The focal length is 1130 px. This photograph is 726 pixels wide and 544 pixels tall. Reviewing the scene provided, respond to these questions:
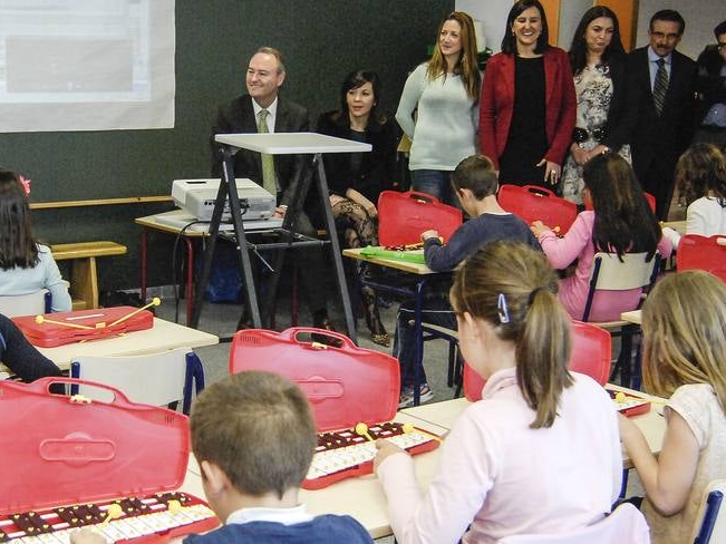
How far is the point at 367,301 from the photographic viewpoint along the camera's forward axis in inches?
241

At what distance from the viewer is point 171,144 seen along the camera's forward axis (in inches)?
272

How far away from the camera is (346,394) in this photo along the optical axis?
2.59 m

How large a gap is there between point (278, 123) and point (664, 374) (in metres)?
3.75

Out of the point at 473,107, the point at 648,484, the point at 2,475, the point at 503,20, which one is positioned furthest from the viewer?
the point at 503,20

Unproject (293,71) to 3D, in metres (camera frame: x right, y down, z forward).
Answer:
(-0.45, -1.29, 7.32)

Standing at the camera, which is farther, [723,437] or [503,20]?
[503,20]

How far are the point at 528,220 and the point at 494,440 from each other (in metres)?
3.48

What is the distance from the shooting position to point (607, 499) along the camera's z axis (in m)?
2.08

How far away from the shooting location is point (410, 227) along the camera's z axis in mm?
5285

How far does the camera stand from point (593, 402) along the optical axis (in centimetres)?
210

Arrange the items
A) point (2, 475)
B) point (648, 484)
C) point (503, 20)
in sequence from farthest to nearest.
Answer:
point (503, 20)
point (648, 484)
point (2, 475)

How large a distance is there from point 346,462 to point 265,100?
3899 mm

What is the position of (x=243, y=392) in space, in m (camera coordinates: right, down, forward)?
(-0.17, 0.17, 1.61)

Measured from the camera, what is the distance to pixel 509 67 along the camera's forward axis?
20.6 ft

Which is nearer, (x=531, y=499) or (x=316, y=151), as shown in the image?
(x=531, y=499)

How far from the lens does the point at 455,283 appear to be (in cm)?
226

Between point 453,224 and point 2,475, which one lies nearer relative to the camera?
point 2,475

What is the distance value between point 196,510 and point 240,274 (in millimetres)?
4584

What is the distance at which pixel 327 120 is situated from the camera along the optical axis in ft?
21.4

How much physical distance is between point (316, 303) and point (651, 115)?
227 cm

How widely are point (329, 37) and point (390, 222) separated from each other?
2506 millimetres

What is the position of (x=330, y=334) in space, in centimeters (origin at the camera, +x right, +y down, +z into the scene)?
(-8, 15, 267)
